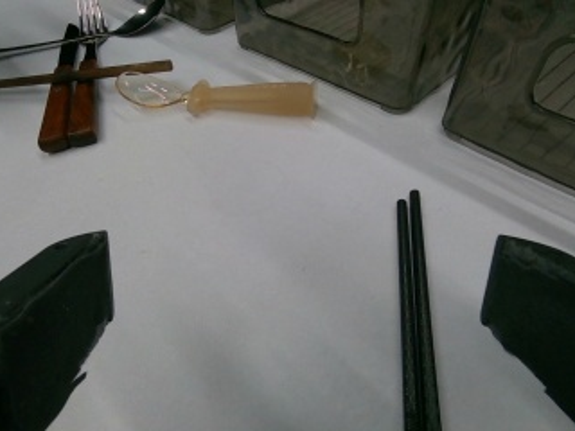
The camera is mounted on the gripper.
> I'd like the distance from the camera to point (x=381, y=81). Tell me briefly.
Point (x=381, y=81) has a depth from the camera of 22.3cm.
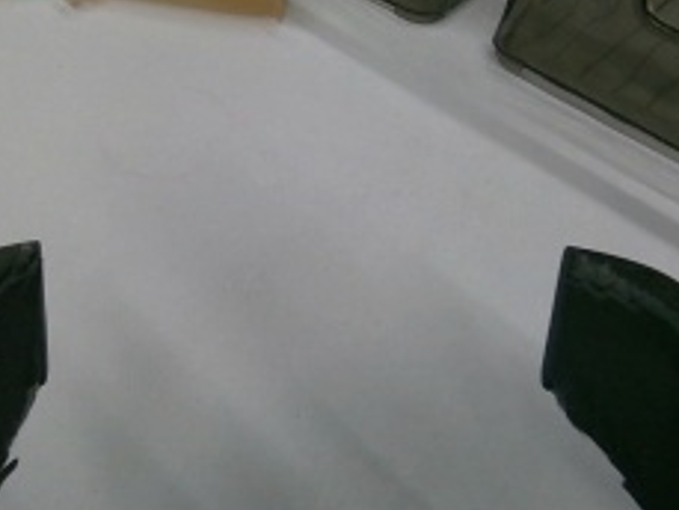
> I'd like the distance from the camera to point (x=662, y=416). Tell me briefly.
Point (x=662, y=416) has a depth from the camera of 8.2cm.
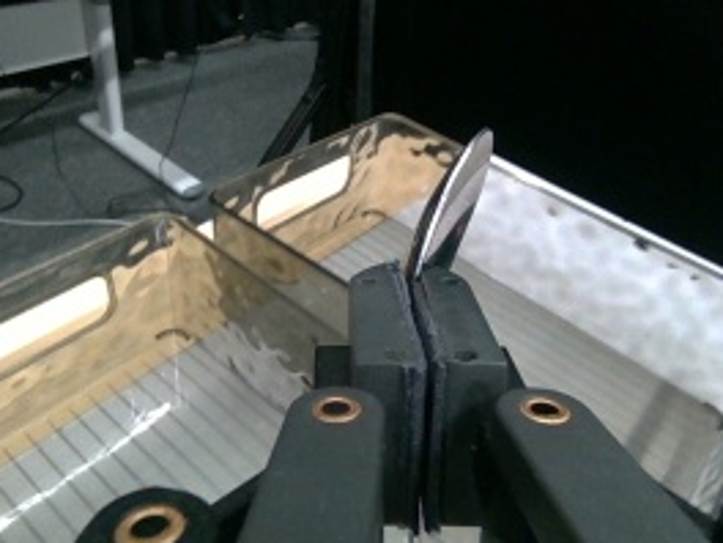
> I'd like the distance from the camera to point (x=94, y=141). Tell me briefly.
Point (x=94, y=141) has a depth from the camera of 165.2cm.
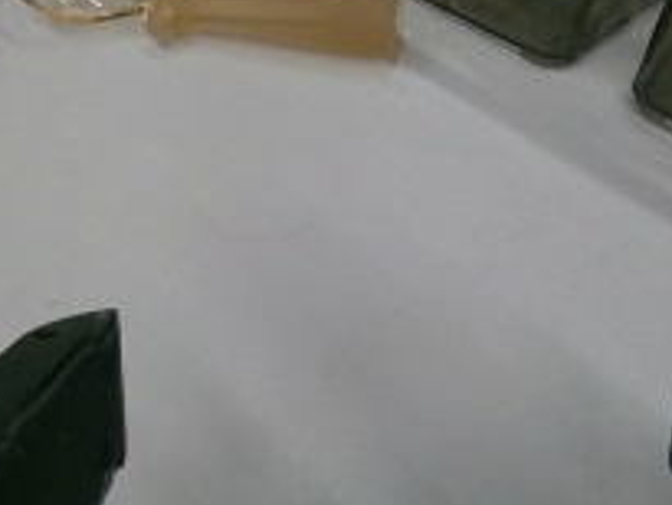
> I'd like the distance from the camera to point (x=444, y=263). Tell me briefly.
Point (x=444, y=263) has a depth from the camera of 16.7cm.
